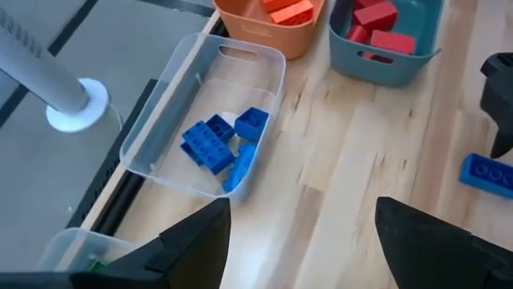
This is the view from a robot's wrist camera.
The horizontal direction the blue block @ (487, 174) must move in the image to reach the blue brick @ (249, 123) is left.
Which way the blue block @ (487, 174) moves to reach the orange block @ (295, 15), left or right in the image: left.
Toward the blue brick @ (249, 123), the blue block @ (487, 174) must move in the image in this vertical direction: up.
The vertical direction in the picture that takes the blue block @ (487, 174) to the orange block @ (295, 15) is up.
